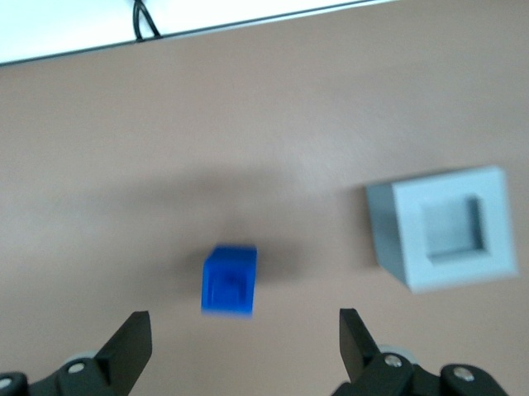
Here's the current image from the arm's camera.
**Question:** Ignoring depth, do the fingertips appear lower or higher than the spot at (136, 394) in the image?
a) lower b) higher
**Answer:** b

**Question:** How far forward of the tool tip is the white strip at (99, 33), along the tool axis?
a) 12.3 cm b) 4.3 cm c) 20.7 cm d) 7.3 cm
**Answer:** c

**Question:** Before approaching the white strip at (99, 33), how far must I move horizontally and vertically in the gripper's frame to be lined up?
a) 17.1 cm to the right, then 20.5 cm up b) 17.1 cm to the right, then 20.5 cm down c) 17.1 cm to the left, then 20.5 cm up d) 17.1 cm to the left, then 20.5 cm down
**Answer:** c

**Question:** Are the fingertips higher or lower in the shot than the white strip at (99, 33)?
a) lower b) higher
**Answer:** a

